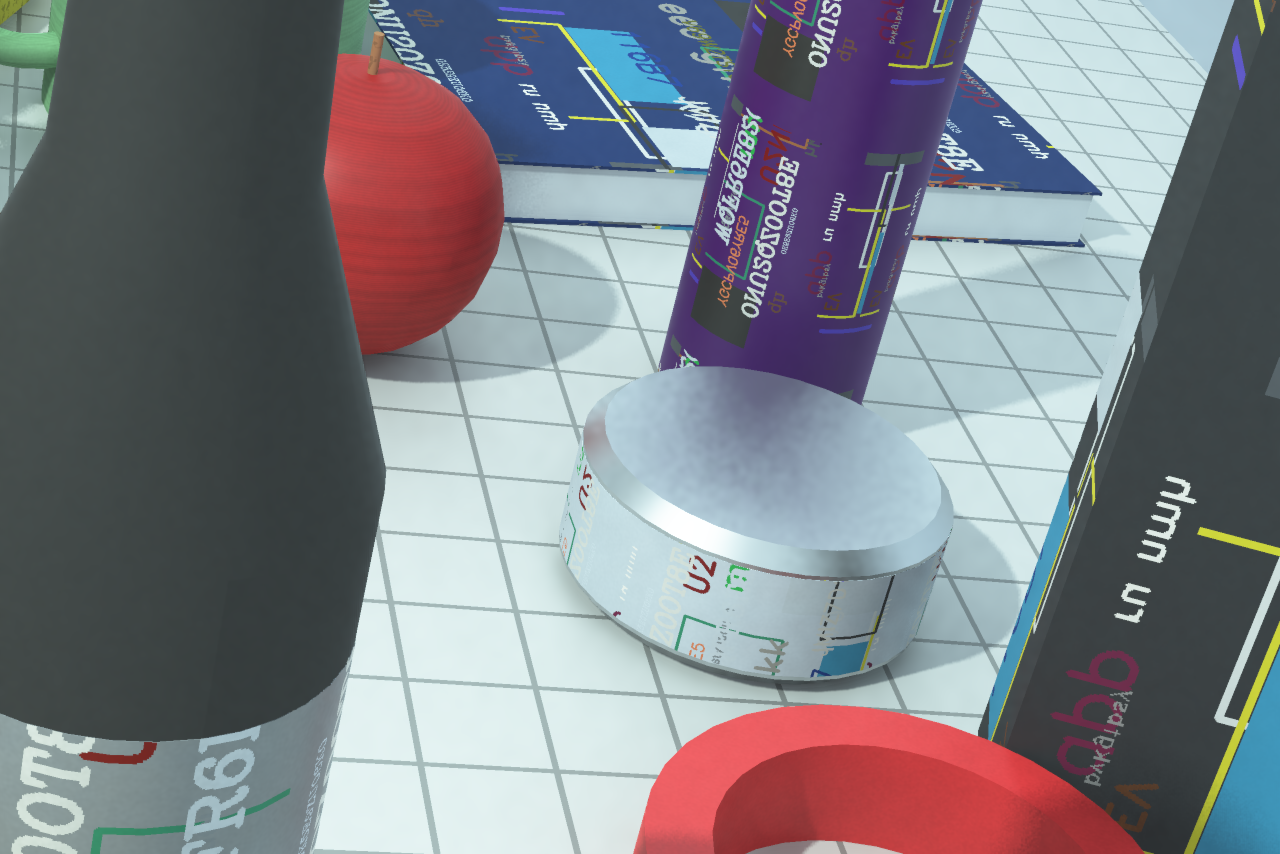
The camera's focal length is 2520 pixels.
**Estimate, in the real 3D scene, the distance from point (323,216) to the can at (754,524). Answer in a sentence.**
The segment joining point (323,216) and the can at (754,524) has a length of 25.1 cm.

**Camera-to-can at (754,524) range? Answer in a sentence.**
The distance from the camera to the can at (754,524) comes out to 53.1 cm.

**Under 200 cm from the camera, point (876,408)?**
yes

**checking depth order, point (565,536) or point (1228,147) nearer the camera? Answer in a sentence.**
Of point (565,536) and point (1228,147), the lower depth value goes to point (1228,147).

**Tell me the distance between the camera and point (880,285). Answer in a sentence.**
Seen from the camera, point (880,285) lies at a depth of 61.7 cm.

**Can you tell if point (323,216) is closer to the camera than point (467,57)?**
yes

